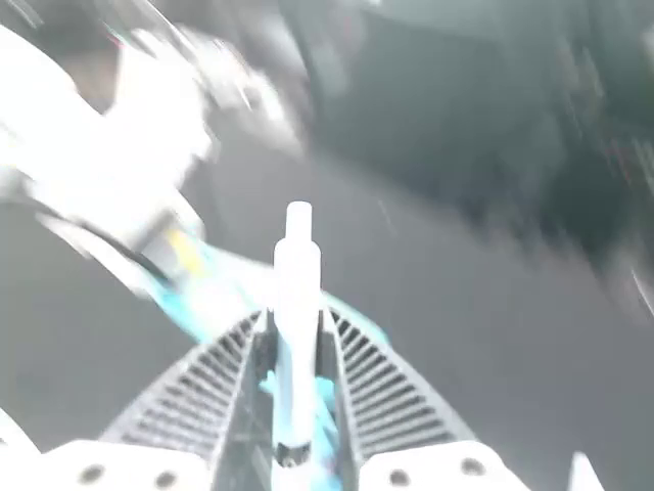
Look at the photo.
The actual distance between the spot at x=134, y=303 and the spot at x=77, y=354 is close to 6.5 cm.
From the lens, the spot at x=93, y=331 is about 41.4 cm away.
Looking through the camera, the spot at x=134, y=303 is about 44.0 cm away.
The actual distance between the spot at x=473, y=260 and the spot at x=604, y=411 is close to 18.0 cm.
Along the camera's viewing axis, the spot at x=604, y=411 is 36.9 cm out.
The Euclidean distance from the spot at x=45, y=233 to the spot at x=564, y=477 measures 53.5 cm.
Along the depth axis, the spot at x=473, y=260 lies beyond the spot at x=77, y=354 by 9.7 cm.
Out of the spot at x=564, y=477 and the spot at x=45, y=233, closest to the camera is the spot at x=564, y=477.
